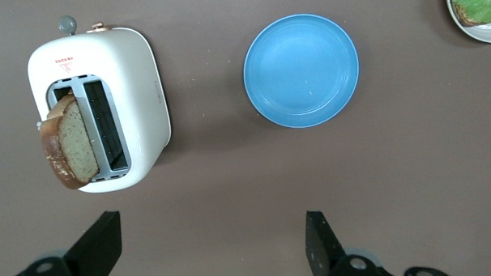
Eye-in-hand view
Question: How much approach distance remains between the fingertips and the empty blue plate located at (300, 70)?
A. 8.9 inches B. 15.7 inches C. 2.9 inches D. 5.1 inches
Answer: B. 15.7 inches

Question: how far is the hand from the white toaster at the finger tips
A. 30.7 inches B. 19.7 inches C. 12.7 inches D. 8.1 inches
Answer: C. 12.7 inches

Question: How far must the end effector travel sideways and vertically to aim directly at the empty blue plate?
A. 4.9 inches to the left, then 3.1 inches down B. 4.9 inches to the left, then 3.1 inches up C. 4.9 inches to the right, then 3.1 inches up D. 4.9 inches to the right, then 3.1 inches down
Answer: C. 4.9 inches to the right, then 3.1 inches up

